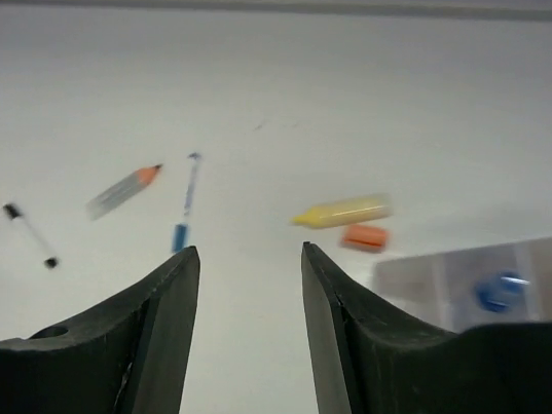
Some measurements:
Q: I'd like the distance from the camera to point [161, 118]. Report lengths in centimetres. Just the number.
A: 52.8
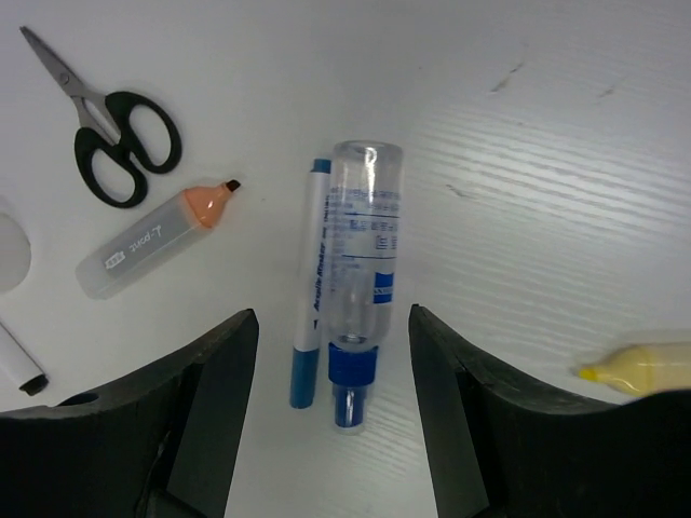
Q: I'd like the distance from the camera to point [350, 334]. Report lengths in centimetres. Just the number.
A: 18.5
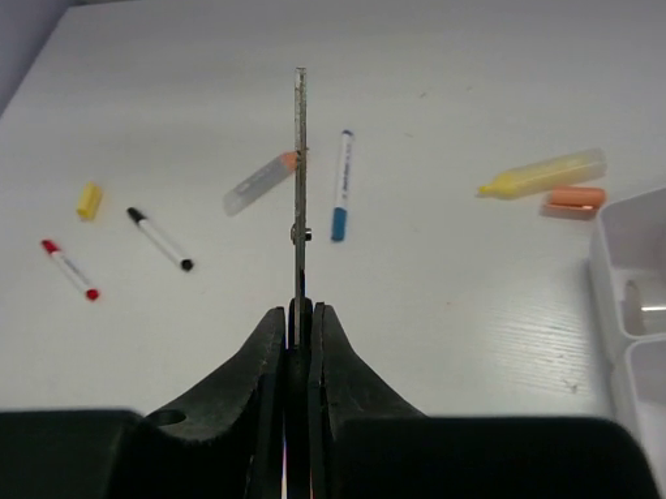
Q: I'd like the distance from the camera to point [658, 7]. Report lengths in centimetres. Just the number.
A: 48.0
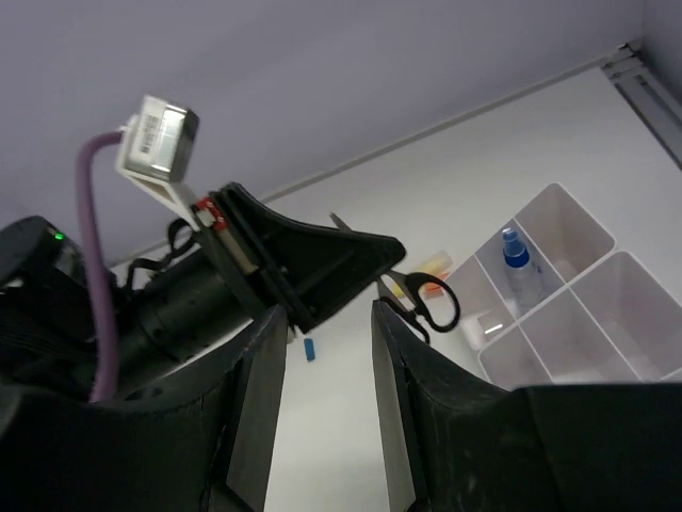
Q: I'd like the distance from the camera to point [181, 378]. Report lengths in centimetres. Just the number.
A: 8.5
